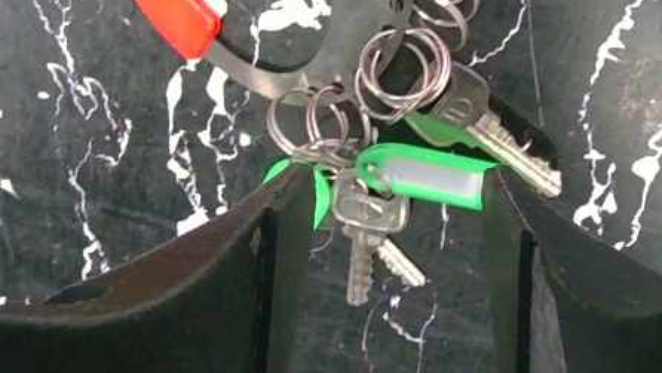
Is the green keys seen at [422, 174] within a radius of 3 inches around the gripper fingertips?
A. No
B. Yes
B.
